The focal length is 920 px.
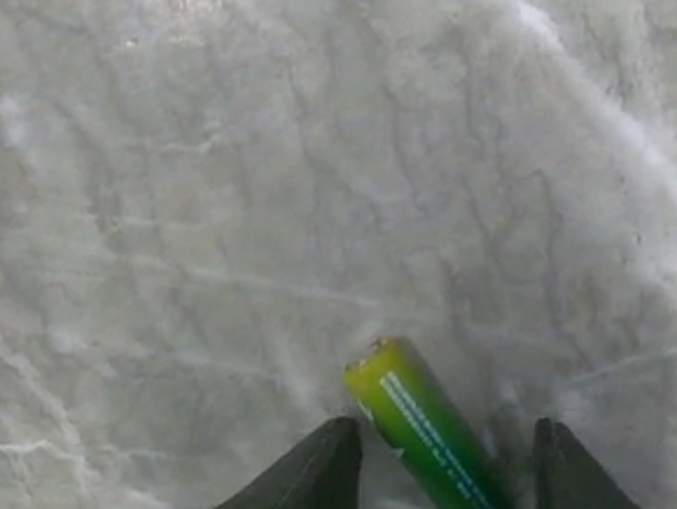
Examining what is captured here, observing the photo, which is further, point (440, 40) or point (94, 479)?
point (94, 479)

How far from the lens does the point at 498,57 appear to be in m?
0.135

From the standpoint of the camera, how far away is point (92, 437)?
0.160 metres

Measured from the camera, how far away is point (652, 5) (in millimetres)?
129

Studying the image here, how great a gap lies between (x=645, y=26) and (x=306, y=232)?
0.193ft

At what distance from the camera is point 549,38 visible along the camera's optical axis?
0.133 meters

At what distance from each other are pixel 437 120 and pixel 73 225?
6.0cm

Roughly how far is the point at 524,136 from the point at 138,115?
2.29 inches

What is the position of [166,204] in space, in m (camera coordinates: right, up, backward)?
(-0.026, 0.007, -0.149)

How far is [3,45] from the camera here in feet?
0.485

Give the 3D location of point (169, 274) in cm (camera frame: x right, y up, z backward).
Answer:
(-2.6, -0.3, -15.1)

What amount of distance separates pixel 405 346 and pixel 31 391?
0.207 ft

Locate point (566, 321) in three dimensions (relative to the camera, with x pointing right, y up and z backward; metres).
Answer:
(0.036, -0.010, -0.141)

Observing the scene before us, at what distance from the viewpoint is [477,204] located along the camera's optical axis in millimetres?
140

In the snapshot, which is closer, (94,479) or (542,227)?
(542,227)

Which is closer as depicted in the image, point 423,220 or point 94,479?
point 423,220

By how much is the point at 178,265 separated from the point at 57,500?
0.161ft

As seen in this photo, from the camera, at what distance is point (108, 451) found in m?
0.160

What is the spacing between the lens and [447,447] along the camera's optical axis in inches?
5.67

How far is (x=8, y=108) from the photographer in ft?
0.492

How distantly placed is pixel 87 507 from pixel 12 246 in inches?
1.83
